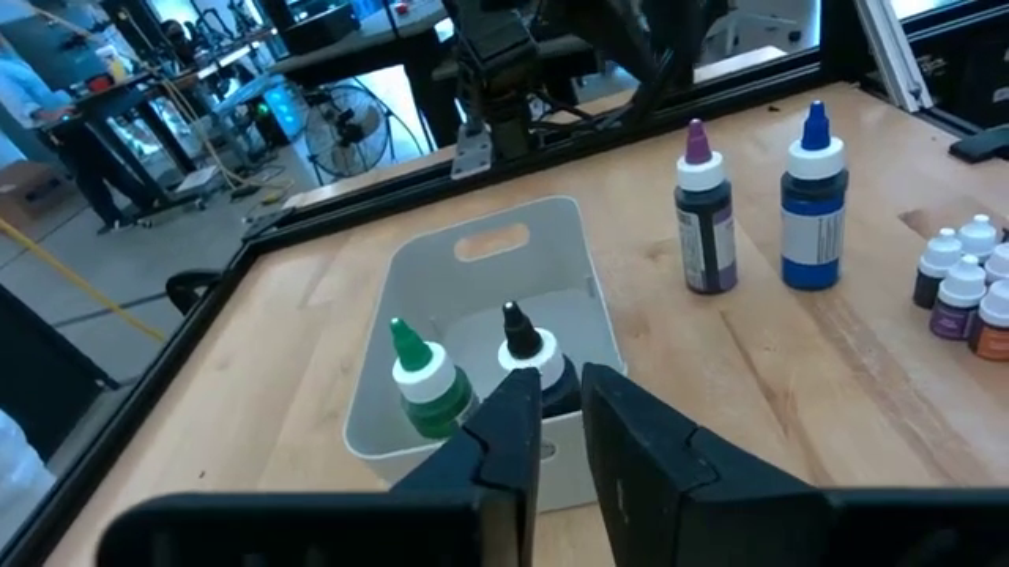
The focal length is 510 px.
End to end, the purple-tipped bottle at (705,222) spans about one hundred seventeen millimetres.
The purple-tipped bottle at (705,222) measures thirty-three millimetres across.
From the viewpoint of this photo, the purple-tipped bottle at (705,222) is three hundred nineteen millimetres away.
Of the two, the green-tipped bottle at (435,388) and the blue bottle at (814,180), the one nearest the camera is the green-tipped bottle.
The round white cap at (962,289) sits two hundred fifty-three millimetres from the camera.
